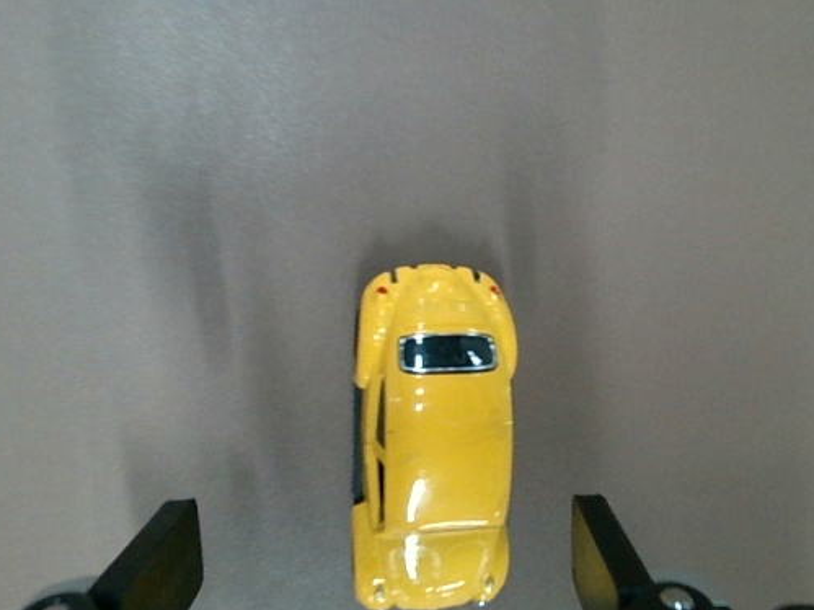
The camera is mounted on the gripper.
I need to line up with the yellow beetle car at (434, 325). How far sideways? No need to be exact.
12 millimetres to the right
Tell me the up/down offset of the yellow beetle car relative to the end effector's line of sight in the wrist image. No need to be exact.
44 millimetres up
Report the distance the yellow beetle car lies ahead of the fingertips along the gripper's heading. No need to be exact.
about 18 millimetres
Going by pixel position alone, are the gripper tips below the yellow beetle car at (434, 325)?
yes
